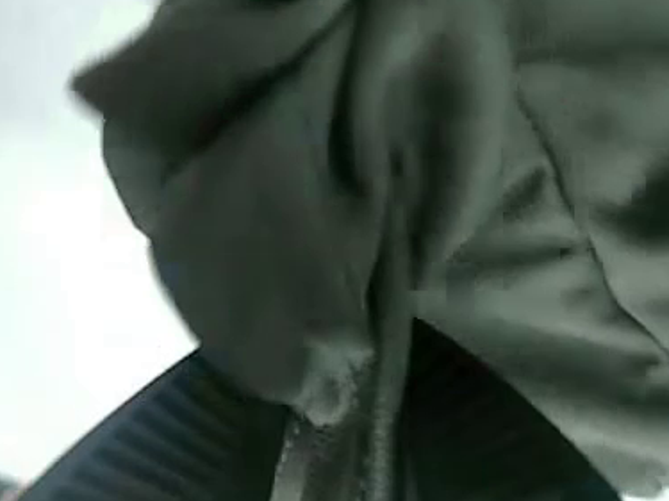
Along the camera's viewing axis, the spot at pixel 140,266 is 0.150 m out.
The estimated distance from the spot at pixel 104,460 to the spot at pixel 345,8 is 0.067 m.
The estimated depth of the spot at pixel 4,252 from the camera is 0.154 m.
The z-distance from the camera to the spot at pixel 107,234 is 0.147 m.
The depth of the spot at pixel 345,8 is 0.113 m.
